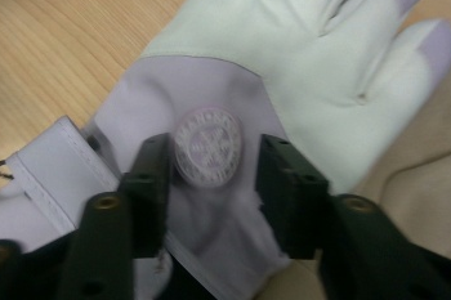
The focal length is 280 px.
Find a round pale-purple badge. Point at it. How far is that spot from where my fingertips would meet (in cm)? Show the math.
Where the fingertips would meet: at (208, 161), depth ≈ 11.2 cm
Round pale-purple badge: at (208, 133), depth ≈ 9.5 cm
Ahead = object depth - fingertip depth = 9.5 - 11.2 = -1.7 cm
Right of the fingertips ≈ -0.2 cm
Down from the fingertips ≈ -1.1 cm
Straight-line distance = √(ahead² + right² + down²) = √((-1.7)² + (-0.2)² + (-1.1)²) = 2.0 cm
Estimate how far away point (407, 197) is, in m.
0.14
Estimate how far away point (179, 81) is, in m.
0.11
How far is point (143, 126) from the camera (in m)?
0.10
